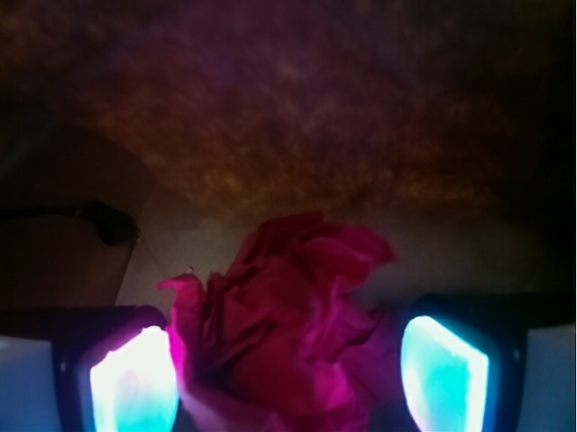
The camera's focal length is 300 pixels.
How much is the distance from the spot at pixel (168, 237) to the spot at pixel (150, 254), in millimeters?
9 millimeters.
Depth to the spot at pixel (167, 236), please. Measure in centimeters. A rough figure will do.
11 centimeters.
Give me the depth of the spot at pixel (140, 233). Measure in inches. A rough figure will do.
4 inches.
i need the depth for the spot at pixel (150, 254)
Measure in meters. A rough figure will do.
0.11 meters.
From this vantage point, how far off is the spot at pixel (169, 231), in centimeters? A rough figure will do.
11 centimeters.
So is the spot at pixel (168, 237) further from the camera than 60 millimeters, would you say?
Yes.
